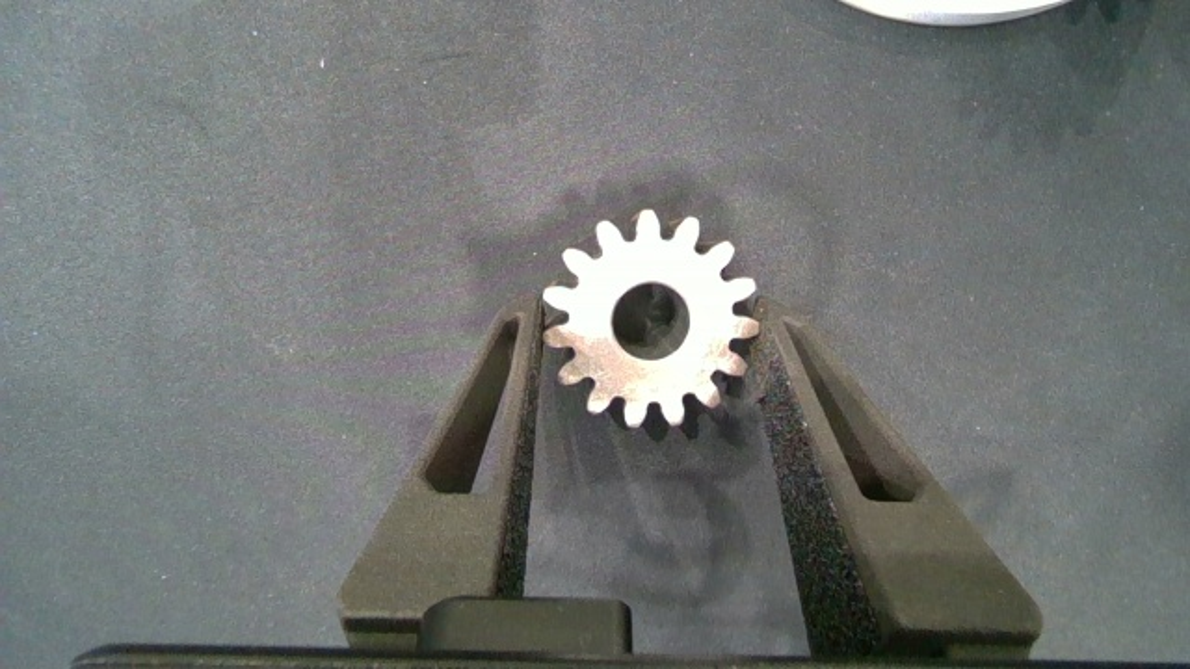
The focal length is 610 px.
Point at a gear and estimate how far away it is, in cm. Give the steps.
Position in the image: (651, 261)
Endpoints: (646, 210), (654, 401)
Size in pixels = sqrt((654 - 646)^2 + (401 - 210)^2) = 191 px
Physical size ≈ 3.9 cm
Distance from the camera = focal length * physical size / size in pixels = 610 * 3.9 / 191 = 12.5 cm
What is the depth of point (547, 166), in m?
0.137
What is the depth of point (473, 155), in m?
0.136
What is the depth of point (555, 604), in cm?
6.2
